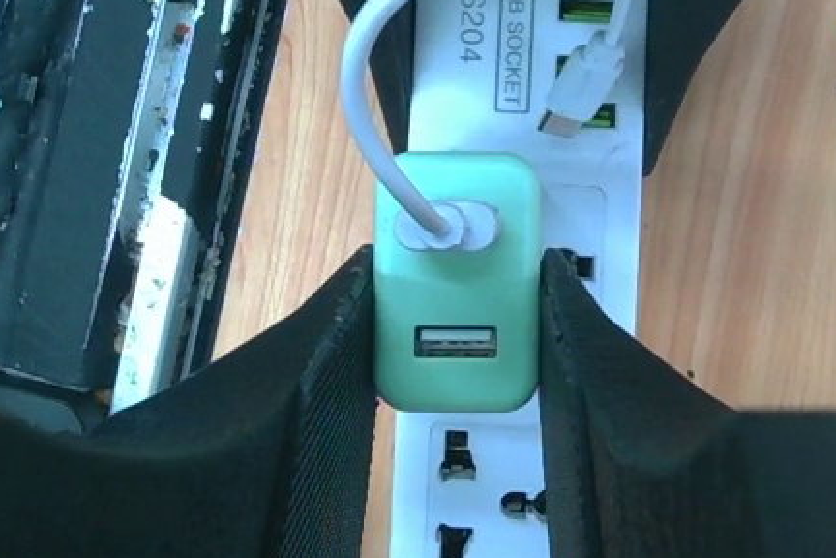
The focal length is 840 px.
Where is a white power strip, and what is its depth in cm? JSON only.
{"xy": [492, 33], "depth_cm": 17.2}
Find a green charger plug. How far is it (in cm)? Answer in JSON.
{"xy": [457, 295], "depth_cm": 12.6}
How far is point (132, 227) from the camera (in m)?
0.21
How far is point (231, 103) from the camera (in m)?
0.21
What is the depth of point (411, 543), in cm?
17.1
